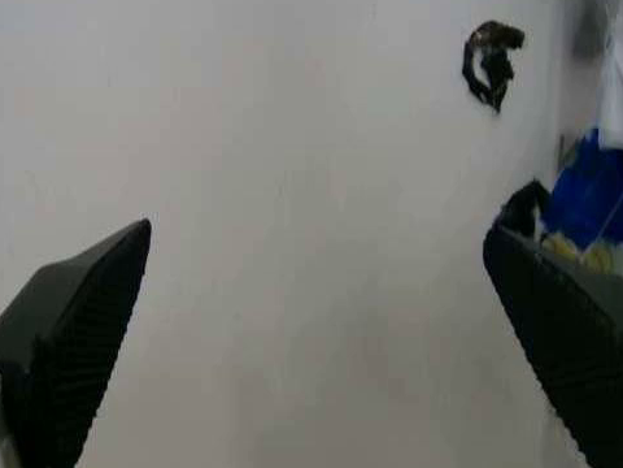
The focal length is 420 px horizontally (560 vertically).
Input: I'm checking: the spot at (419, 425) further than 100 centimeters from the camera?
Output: Nope.
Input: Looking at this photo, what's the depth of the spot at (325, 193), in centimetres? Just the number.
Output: 44.0
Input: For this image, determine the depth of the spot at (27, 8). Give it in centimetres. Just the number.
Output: 38.3
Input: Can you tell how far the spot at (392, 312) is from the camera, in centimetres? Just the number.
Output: 46.6
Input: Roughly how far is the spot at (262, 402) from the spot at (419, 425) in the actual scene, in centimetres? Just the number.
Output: 18.0
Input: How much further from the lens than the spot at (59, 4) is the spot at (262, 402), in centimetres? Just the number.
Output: 7.6
